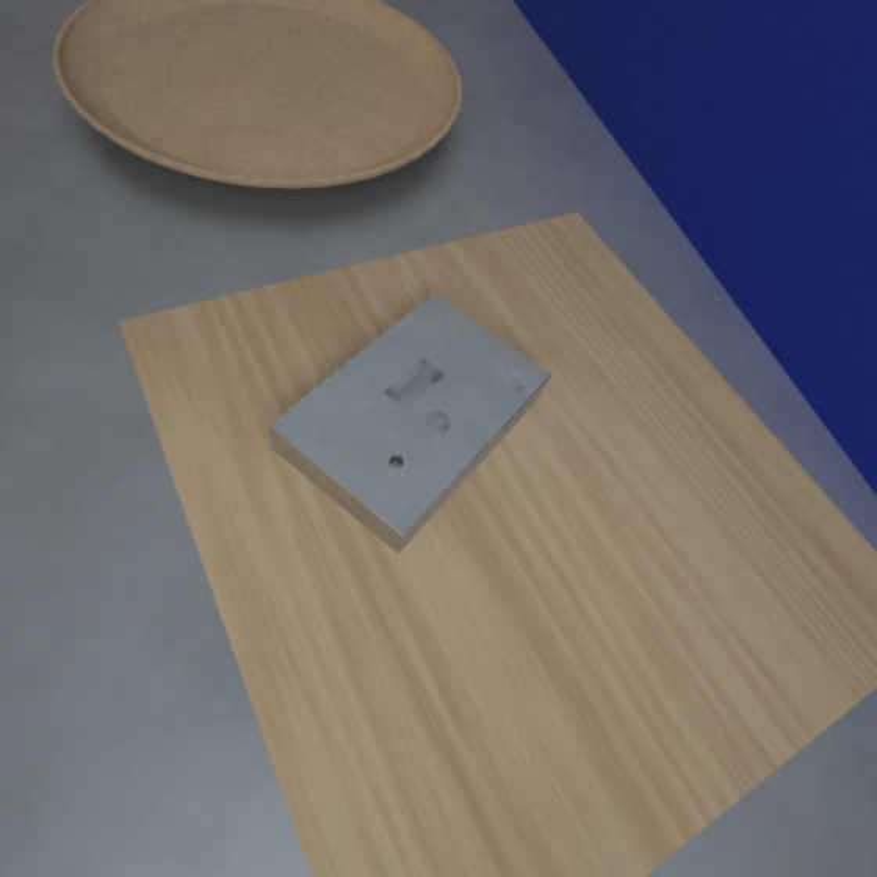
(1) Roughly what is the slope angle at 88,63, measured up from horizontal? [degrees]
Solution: approximately 24 deg
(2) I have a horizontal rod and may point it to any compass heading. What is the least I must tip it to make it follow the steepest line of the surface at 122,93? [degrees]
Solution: approximately 0 deg
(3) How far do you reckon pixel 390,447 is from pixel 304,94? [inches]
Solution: approximately 12.2 in
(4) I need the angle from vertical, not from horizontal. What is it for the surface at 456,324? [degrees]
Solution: approximately 90 deg
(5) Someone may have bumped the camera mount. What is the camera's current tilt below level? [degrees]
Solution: approximately 57 deg
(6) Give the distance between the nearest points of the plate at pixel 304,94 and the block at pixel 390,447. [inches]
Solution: approximately 4.2 in
